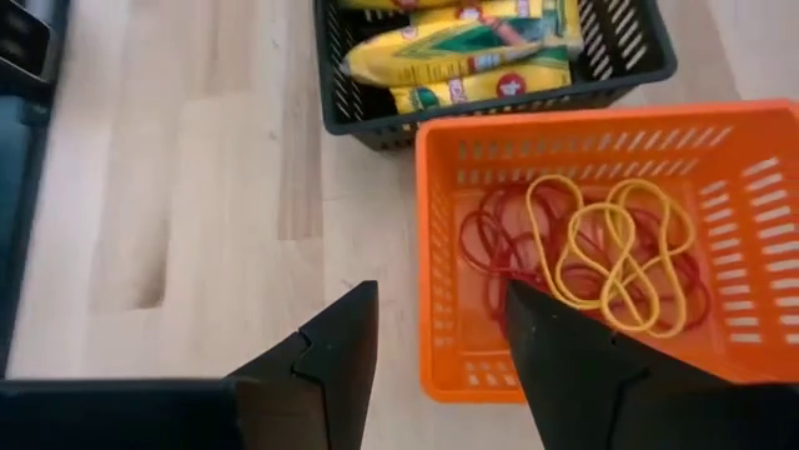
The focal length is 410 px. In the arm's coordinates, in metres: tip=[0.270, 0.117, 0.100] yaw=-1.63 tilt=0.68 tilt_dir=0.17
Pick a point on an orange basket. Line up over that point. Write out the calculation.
Orange basket: at (599, 238)
Where the gripper would land: (456, 320)
Offset right in the picture ≈ 0.073 m
Offset up in the picture ≈ 0.041 m
Picture right, in the arm's axes = (cos(yaw), sin(yaw)) = (cos(-1.63), sin(-1.63)) = (-0.059, -0.998)
Picture up, in the arm's axes = (-sin(yaw), cos(yaw)) = (0.998, -0.059)
Move = offset right × picture right + offset up × picture up = 0.073 × (-0.059, -0.998) + 0.041 × (0.998, -0.059) = (0.037, -0.075) m
Target = tip + move = (0.270, 0.117) + (0.037, -0.075) = (0.307, 0.042) m
Distance to move = √(0.037² + (-0.075)²) = 0.084 m
Lined up to begin with (within 0.02 m)? 0.084 ≥ 0.02, so no
